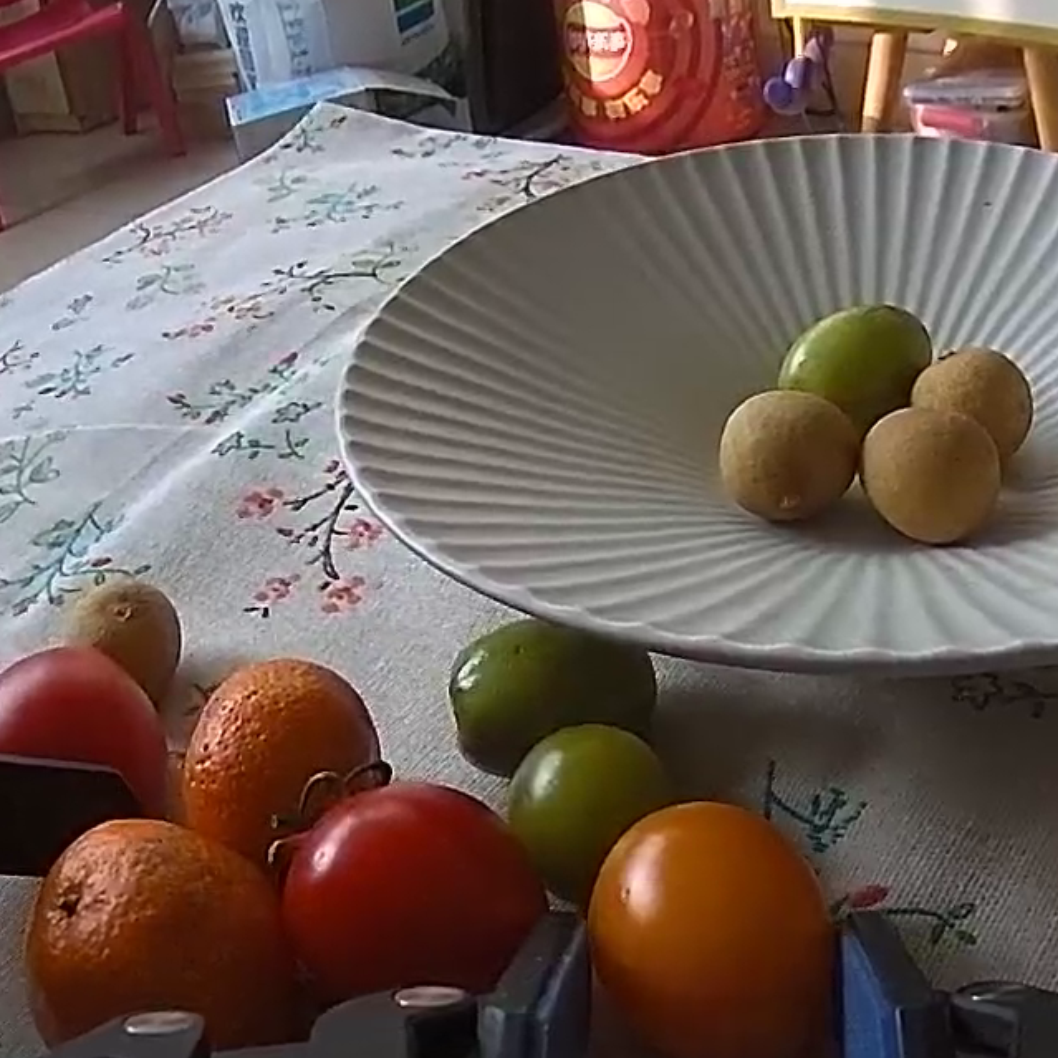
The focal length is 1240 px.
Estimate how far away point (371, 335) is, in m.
0.239
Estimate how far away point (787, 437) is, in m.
0.225
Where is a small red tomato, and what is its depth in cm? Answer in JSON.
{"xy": [409, 889], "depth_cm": 15.2}
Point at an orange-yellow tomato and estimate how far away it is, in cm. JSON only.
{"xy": [712, 931], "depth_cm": 13.2}
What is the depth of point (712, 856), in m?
0.137
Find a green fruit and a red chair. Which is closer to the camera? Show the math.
Green fruit: pixel (856, 363), depth: about 24.4 cm
Red chair: pixel (33, 37), depth: about 150.6 cm
Comparison: 24.4 < 150.6
Answer: green fruit
